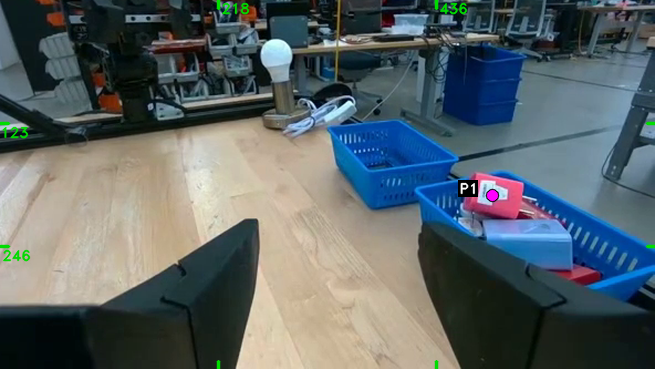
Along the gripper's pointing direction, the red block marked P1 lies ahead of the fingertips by 18 centimeters.
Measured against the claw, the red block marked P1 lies right.
